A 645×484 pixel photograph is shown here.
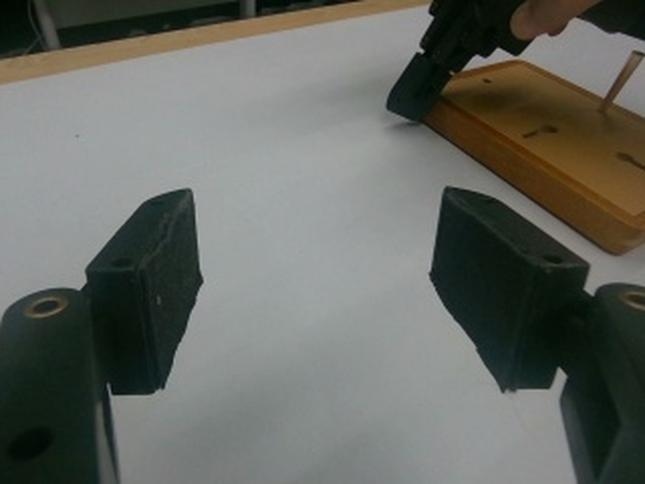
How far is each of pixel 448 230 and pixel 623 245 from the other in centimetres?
18.3

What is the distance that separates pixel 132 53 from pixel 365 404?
0.350 m

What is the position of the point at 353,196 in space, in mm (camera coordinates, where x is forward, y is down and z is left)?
(255, -26, -17)

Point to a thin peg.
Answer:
[621, 77]

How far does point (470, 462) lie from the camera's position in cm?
15.6

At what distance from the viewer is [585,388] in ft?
0.238

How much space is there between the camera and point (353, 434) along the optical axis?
0.157m

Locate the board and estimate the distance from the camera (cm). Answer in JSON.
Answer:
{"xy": [571, 152], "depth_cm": 27.6}

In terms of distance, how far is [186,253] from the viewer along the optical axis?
95mm

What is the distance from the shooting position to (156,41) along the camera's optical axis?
0.390 meters

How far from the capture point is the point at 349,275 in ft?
0.694

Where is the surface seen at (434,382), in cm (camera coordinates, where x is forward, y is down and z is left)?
(17.6, 5.5, -4.4)

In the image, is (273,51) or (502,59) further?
(502,59)

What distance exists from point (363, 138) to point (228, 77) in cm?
12.8

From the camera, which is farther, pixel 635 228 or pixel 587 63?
pixel 587 63

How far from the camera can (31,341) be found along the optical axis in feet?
0.198

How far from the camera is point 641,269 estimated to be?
0.240m

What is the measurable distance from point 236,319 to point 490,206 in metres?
0.120
